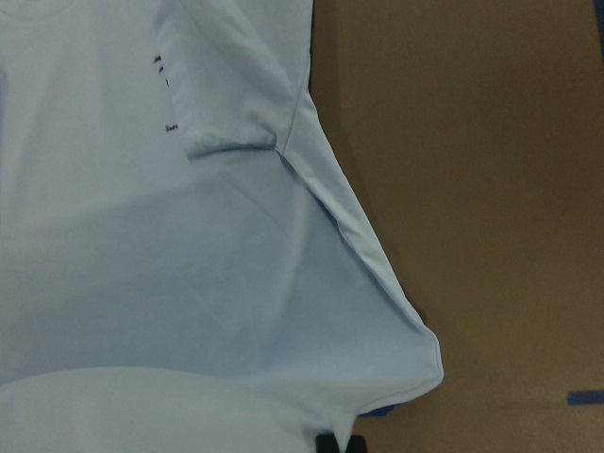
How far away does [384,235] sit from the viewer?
0.331 m

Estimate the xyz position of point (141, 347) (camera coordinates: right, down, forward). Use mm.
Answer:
(-147, 111, 396)

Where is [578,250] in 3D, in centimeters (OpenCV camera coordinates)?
(18.8, 1.7, 29.7)

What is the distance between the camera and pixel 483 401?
12.70 inches

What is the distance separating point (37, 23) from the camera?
0.395 m

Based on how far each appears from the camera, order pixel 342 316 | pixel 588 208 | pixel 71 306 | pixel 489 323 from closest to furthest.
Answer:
pixel 588 208, pixel 489 323, pixel 342 316, pixel 71 306

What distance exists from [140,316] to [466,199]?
0.965ft

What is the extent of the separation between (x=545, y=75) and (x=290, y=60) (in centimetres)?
17.9

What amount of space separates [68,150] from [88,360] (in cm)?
19.7

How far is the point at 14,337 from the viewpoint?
43.6 centimetres

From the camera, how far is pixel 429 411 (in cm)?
33.4

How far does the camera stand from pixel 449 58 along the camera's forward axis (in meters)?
0.307

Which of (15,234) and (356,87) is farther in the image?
(15,234)

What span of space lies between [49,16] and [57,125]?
0.317 ft

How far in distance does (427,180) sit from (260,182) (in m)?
0.130

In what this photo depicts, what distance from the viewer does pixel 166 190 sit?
375 mm

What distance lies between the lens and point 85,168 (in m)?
0.394

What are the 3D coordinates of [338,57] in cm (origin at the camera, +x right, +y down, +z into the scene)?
(2.6, -12.6, 32.8)

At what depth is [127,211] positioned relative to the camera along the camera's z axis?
0.387 m

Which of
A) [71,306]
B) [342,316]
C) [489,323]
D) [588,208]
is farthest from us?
[71,306]

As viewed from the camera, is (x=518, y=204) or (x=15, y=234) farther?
(x=15, y=234)

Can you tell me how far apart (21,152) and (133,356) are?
0.219 metres

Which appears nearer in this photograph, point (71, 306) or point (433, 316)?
point (433, 316)
